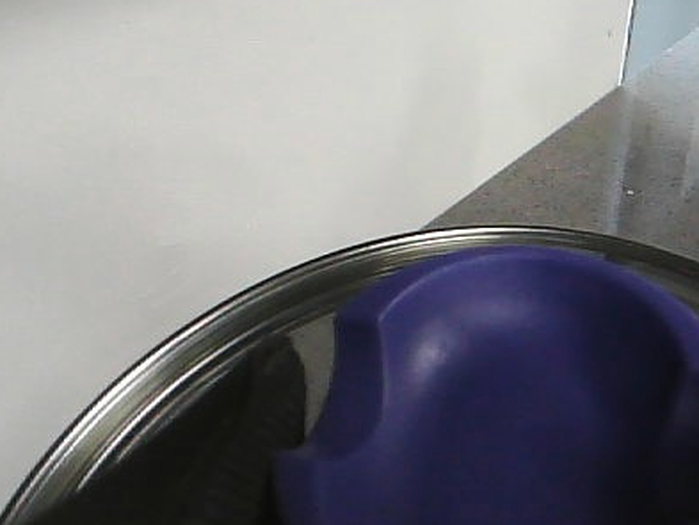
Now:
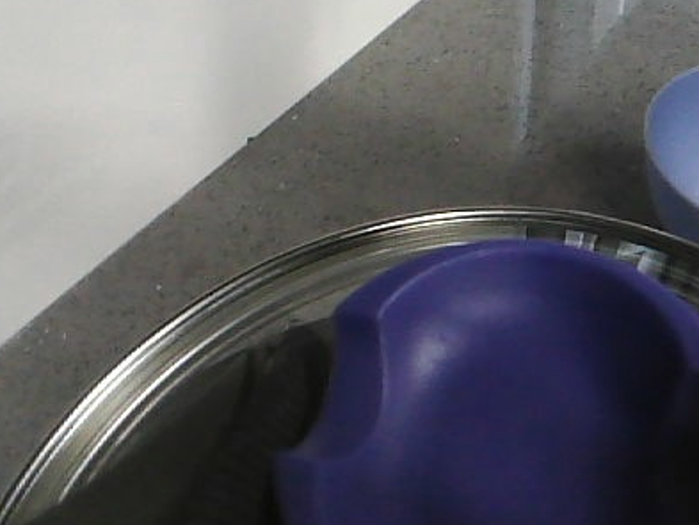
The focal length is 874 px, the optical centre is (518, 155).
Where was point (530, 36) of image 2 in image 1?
[614, 199]
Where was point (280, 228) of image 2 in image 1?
hidden
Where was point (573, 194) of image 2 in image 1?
hidden
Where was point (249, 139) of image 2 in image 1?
hidden
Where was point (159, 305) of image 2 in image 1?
hidden
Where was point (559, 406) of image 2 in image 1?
moved
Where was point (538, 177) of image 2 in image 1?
hidden
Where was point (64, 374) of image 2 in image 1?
hidden
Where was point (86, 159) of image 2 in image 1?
[234, 276]
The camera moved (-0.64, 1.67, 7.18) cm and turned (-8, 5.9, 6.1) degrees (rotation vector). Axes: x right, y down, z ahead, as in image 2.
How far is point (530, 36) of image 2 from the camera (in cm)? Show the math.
In image 1: (614, 199)
Lens distortion: small
With the camera's turn undone = (614, 199) rotated by (8, -5.9, -6.1) degrees = (521, 71)
Disparity in y = 71 - 36 = 35 px
Pixels from centre = 71 - 155 = -84 px
Depth = (focal length · move down - pixels from centre · move ahead) / disparity = (874 · 1.67 - (-84) · 7.18) / 35 = (1459.58 - (-603.12)) / 35 = 2062.7 / 35 = 58.9 cm
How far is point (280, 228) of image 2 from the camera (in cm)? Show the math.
In image 1: hidden, so can't triangulate
Estimated depth ≈ 44.3 cm
